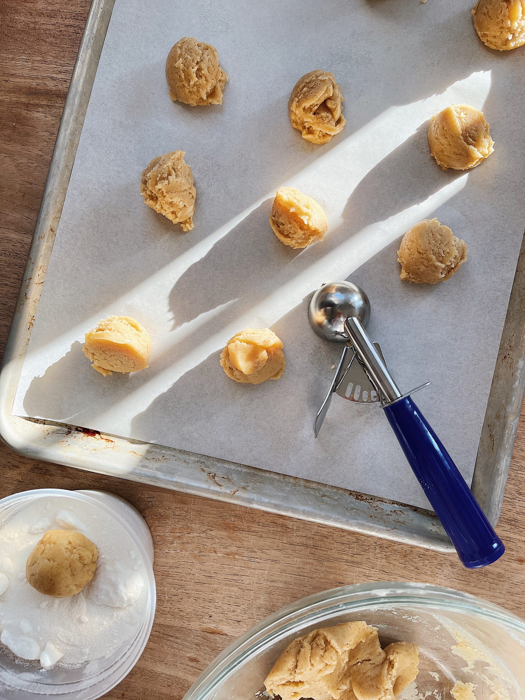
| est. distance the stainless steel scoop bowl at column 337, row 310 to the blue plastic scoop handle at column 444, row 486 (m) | 0.15 |
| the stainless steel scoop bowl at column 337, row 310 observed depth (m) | 0.48 |
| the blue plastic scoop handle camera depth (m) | 0.40 |
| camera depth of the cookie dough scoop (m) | 0.41 |
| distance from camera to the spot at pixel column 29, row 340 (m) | 0.50 |
